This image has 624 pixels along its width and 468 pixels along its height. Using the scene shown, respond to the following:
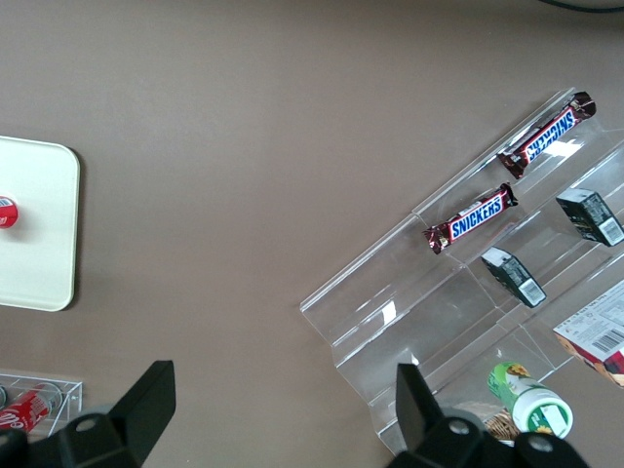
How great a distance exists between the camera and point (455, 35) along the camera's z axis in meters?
0.57

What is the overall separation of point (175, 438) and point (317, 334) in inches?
11.70

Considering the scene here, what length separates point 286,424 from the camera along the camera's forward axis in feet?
2.12

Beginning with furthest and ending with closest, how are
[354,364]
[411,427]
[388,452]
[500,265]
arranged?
1. [388,452]
2. [354,364]
3. [500,265]
4. [411,427]

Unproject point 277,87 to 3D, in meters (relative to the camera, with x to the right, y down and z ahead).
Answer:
(-0.060, -0.214, 0.576)

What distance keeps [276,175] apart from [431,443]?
52.9 centimetres

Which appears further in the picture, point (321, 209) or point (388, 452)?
point (388, 452)

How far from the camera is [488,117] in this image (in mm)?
582

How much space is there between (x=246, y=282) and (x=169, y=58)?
1.161 feet

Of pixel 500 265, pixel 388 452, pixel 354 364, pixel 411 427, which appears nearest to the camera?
pixel 411 427

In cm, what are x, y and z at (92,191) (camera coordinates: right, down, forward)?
(-35.0, -6.1, 60.3)

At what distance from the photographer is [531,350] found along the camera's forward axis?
1.895 ft

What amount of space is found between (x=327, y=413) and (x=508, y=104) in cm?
56.3

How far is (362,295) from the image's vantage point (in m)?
0.61

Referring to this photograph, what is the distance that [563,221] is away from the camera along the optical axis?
57.8 centimetres

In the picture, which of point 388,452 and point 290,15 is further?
point 388,452

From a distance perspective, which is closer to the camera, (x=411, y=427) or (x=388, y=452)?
(x=411, y=427)

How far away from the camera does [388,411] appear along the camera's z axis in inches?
23.31

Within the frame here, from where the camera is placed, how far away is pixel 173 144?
0.59 meters

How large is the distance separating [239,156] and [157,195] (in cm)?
14.2

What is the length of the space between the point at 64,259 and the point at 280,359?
375 millimetres

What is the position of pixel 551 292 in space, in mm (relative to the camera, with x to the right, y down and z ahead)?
(360, 96, 601)

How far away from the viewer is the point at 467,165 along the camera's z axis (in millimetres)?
590
